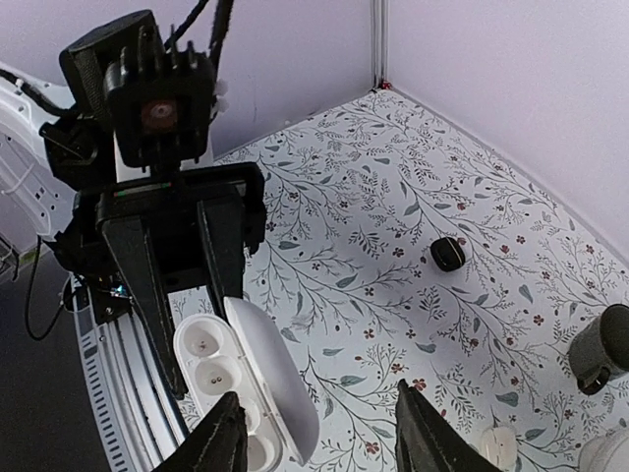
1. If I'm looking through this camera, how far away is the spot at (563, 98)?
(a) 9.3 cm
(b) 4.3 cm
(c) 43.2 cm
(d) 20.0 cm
(c) 43.2 cm
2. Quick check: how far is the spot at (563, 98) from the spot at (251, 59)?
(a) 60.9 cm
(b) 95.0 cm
(a) 60.9 cm
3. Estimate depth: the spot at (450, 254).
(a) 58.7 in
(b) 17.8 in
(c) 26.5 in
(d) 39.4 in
(b) 17.8 in
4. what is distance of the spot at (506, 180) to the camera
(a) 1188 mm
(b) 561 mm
(b) 561 mm
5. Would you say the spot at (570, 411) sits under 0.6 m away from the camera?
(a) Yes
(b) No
(a) Yes
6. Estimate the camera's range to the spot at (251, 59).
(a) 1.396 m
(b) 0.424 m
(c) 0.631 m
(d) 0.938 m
(c) 0.631 m
